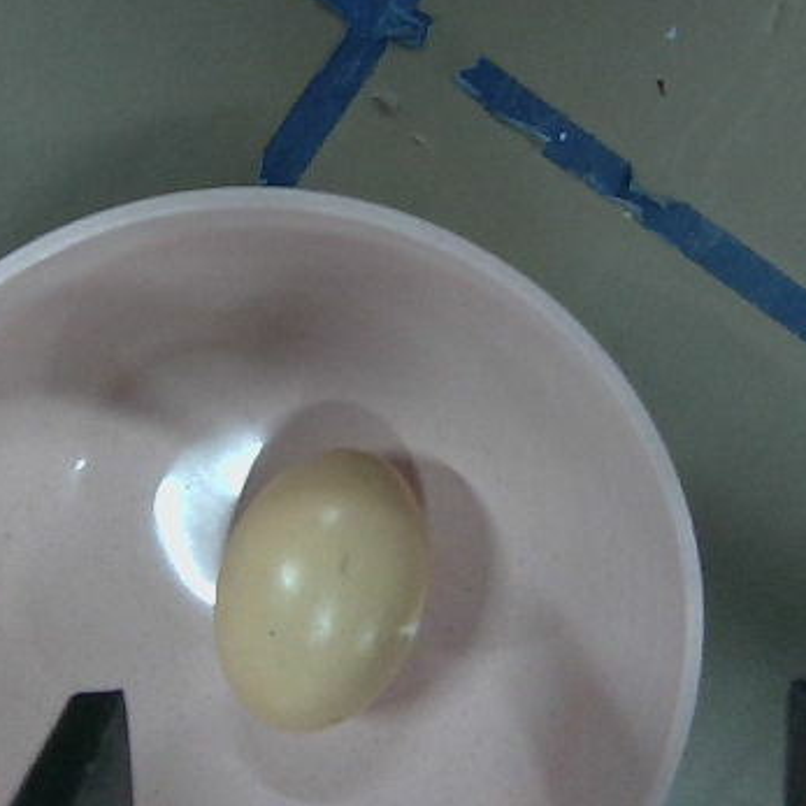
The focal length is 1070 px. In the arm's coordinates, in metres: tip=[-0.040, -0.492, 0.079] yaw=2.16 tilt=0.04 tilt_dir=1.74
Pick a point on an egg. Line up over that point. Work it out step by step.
Egg: at (326, 563)
Spot straight below the gripper: (423, 599)
Gap right in the image ≈ -0.018 m
Gap up in the image ≈ 0.009 m
Image right, in the arm's axes = (cos(yaw), sin(yaw)) = (cos(2.16), sin(2.16)) = (-0.556, 0.831)
Image up, in the arm's axes = (-sin(yaw), cos(yaw)) = (-0.831, -0.556)
Move = gap right × image right + gap up × image up = -0.018 × (-0.556, 0.831) + 0.009 × (-0.831, -0.556) = (0.003, -0.020) m
Goal = tip + move = (-0.040, -0.492) + (0.003, -0.020) = (-0.037, -0.512) m
Length of the move = √(0.003² + (-0.020)²) = 0.02022 m
Already lined up (within 0.02 m)? 0.02022 ≥ 0.02, so no
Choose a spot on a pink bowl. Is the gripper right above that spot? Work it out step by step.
Pink bowl: at (42, 465)
Spot straight below the gripper: (423, 599)
Gap right in the image ≈ -0.073 m
Gap up in the image ≈ 0.025 m
Image right, in the arm's axes = (cos(yaw), sin(yaw)) = (cos(2.16), sin(2.16)) = (-0.556, 0.831)
Image up, in the arm's axes = (-sin(yaw), cos(yaw)) = (-0.831, -0.556)
Move = gap right × image right + gap up × image up = -0.073 × (-0.556, 0.831) + 0.025 × (-0.831, -0.556) = (0.020, -0.075) m
Goal = tip + move = (-0.040, -0.492) + (0.020, -0.075) = (-0.020, -0.567) m
Length of the move = √(0.020² + (-0.075)²) = 0.078 m
Lined up (within 0.02 m)? 0.078 ≥ 0.02, so no
